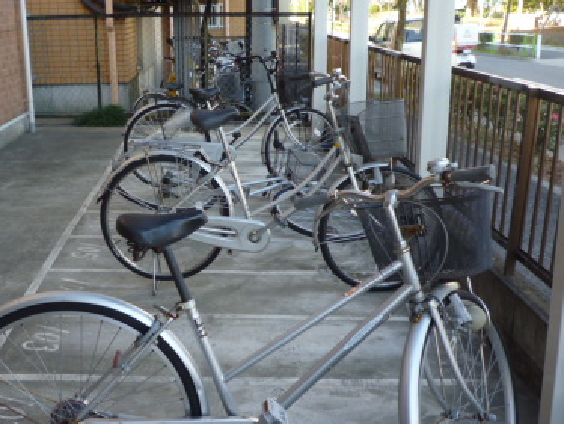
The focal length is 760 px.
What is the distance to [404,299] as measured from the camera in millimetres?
2326

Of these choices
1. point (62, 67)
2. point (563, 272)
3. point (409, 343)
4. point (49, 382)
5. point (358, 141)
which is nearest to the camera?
point (409, 343)

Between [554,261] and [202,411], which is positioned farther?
[554,261]

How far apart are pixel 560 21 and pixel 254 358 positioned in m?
34.6

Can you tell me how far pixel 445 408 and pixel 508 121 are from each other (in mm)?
2149

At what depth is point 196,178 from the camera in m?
4.66

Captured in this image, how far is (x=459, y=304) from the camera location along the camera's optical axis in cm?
233

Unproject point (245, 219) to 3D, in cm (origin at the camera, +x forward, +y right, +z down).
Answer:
(438, -21, 4)

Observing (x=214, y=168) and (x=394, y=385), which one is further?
(x=214, y=168)

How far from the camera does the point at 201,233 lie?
13.9 feet

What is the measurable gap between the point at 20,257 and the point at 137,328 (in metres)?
3.05

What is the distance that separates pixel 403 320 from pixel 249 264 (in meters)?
1.20

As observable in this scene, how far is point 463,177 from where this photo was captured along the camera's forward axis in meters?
2.28

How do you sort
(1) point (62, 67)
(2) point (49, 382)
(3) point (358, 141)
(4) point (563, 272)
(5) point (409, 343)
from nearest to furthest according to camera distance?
1. (5) point (409, 343)
2. (4) point (563, 272)
3. (2) point (49, 382)
4. (3) point (358, 141)
5. (1) point (62, 67)

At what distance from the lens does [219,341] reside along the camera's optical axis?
3767 millimetres

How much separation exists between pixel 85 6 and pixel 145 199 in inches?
297

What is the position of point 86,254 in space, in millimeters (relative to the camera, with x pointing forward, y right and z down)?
(5016, -1304, 283)

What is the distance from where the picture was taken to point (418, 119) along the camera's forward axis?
478 cm

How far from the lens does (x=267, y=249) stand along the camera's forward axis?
17.3ft

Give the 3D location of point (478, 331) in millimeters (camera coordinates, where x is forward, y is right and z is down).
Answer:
(2523, 628, 382)

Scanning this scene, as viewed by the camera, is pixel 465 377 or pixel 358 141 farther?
pixel 358 141

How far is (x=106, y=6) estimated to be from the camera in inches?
443

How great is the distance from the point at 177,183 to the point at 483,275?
1.87 meters
